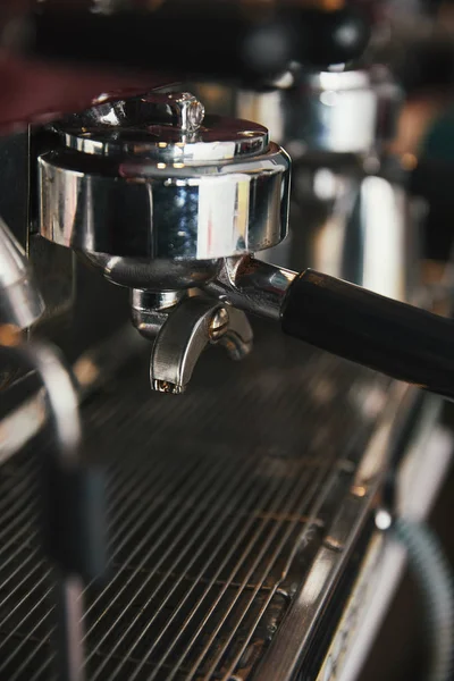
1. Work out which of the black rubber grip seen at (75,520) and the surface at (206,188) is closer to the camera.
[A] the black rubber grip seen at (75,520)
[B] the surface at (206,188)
A
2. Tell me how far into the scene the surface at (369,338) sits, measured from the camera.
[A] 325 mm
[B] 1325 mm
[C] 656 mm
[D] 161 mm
C
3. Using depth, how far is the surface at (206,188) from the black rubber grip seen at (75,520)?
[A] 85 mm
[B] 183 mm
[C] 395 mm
B
